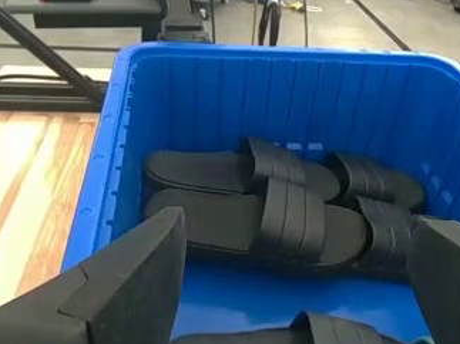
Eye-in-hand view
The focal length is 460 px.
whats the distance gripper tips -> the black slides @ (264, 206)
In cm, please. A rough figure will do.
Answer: 44
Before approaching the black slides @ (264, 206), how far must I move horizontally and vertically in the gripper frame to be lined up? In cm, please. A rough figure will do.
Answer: 1 right, 20 down
